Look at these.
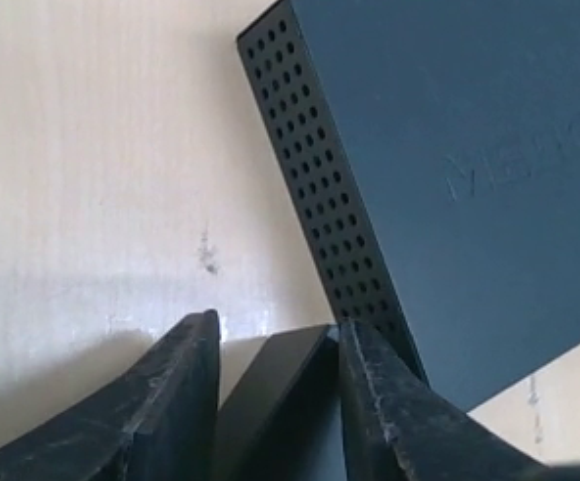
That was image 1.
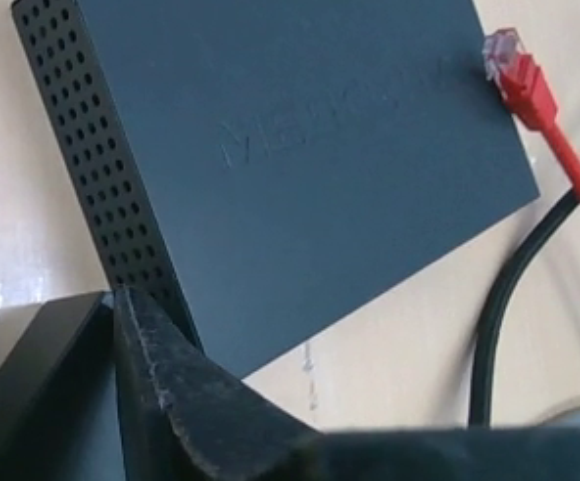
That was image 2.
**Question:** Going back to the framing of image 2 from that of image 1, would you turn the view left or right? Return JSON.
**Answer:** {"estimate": "right"}

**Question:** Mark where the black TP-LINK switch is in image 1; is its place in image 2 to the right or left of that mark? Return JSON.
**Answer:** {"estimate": "left"}

